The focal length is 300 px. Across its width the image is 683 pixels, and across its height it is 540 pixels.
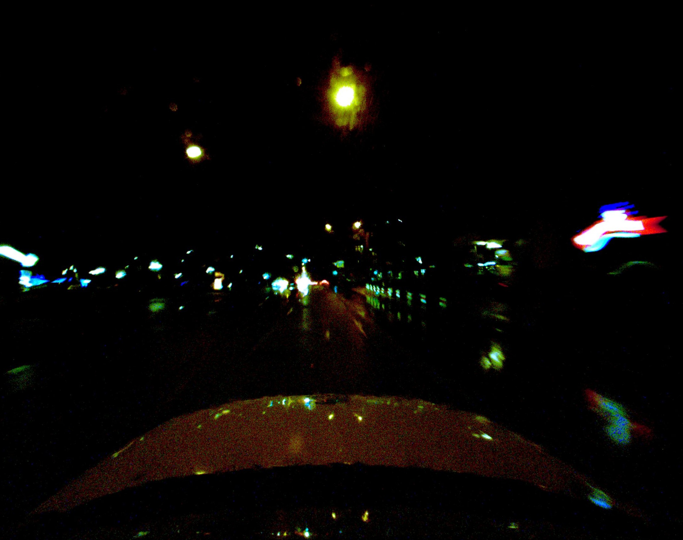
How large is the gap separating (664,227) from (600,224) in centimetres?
192

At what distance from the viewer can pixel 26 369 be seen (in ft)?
16.8

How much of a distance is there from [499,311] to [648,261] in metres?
3.28

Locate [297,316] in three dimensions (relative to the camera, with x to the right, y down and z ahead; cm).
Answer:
(-164, 169, 1108)

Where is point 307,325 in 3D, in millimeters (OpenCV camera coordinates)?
(-1017, 1613, 8949)

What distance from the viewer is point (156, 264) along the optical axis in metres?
29.7

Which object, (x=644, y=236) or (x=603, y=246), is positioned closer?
(x=644, y=236)

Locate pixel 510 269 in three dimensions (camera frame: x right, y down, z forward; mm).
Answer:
(8369, -31, 15790)

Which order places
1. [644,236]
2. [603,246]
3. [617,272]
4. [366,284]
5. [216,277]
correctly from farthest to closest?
1. [216,277]
2. [366,284]
3. [603,246]
4. [644,236]
5. [617,272]

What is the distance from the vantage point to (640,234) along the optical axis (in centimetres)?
892

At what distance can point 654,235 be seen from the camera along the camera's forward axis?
856cm

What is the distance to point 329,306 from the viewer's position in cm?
1465

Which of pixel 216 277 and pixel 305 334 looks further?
pixel 216 277

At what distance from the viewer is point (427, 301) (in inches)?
510

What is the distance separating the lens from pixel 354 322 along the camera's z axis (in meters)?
9.38

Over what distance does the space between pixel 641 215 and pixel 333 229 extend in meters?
50.0

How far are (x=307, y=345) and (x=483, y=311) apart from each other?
18.5ft

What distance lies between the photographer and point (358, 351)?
5832 mm

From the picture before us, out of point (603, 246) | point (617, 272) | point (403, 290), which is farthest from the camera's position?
point (403, 290)

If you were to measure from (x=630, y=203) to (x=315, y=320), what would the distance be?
31.5 feet

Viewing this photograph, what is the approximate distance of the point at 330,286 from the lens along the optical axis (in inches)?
2278

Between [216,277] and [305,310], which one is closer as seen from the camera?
[305,310]

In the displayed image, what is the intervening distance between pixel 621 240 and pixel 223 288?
149ft
